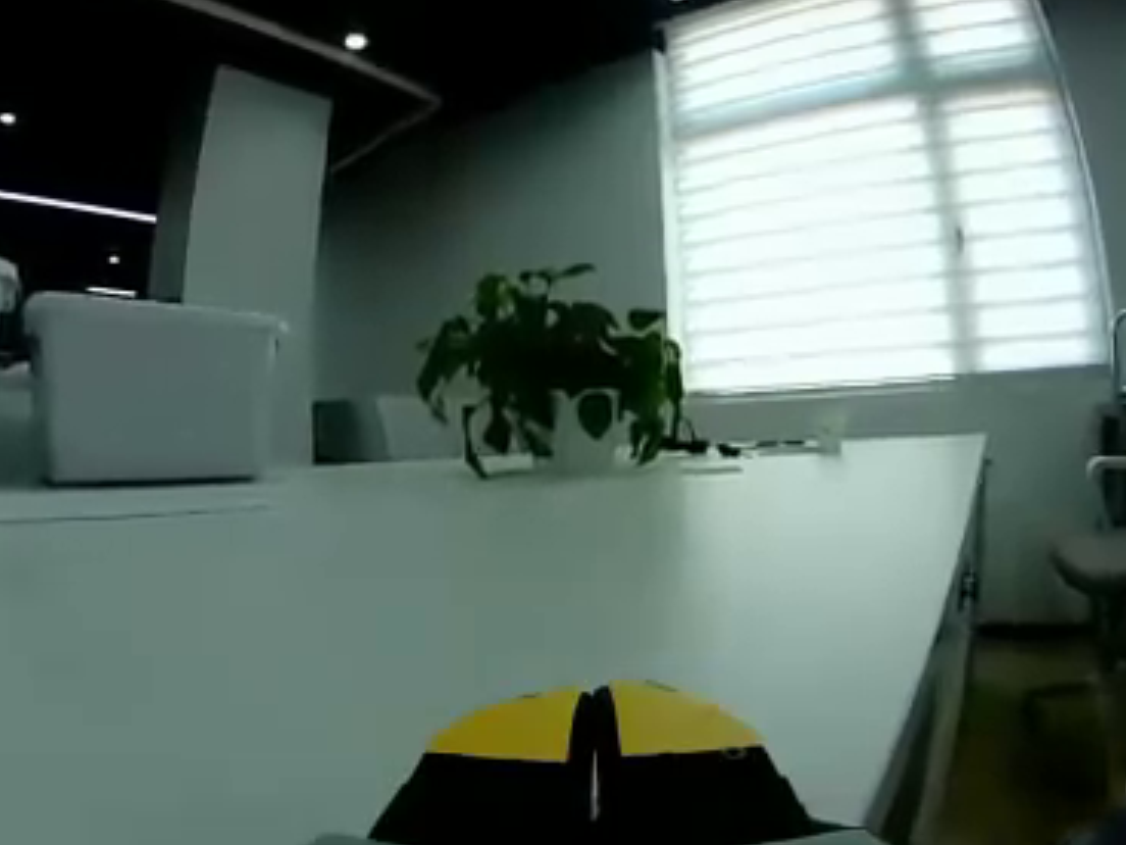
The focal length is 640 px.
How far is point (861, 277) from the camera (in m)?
2.424
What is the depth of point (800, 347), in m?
2.571
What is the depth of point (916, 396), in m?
2.228
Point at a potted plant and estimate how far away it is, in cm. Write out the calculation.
Location: (561, 375)
Edges: (420, 375), (679, 360)
Size in the image = √((679 − 420)² + (375 − 360)²) = 259 px
Real size ≈ 40.6 cm
Depth = focal length × real size / size in the image = 640 × 40.6 / 259 = 100.3 cm
